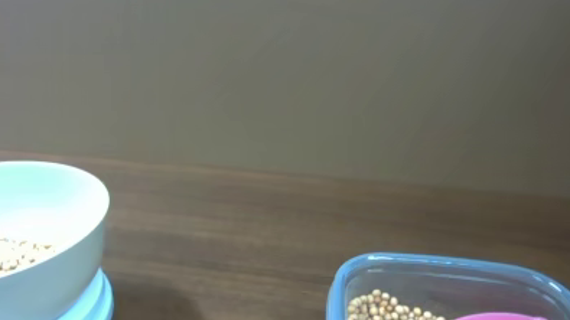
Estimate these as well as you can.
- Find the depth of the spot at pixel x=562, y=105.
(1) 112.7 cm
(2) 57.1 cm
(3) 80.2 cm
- 2
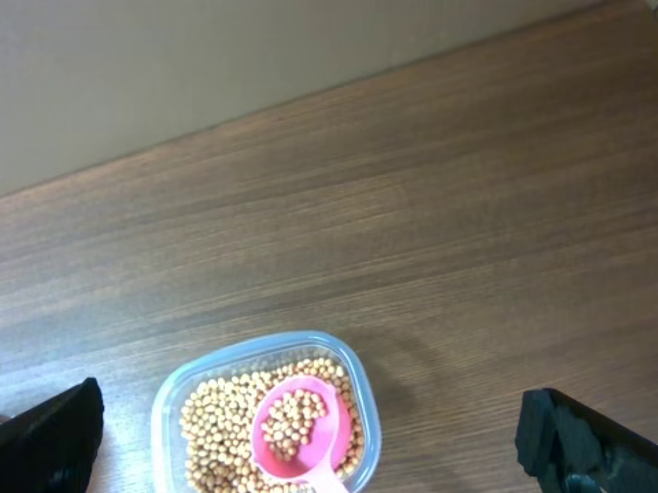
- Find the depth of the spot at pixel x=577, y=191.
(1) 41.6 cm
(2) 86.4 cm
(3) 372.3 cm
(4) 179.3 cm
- 1
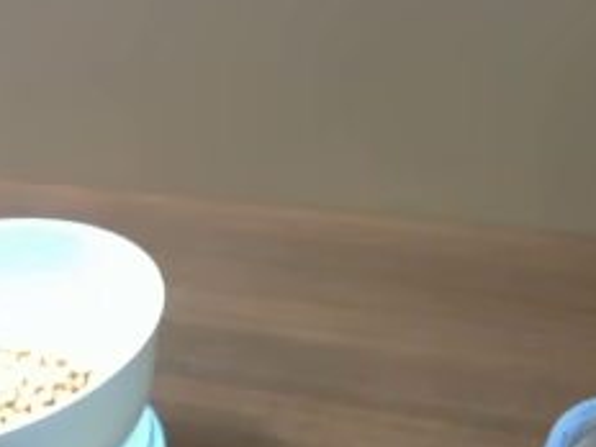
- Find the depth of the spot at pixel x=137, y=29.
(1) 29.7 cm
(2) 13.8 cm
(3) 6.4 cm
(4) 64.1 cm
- 4
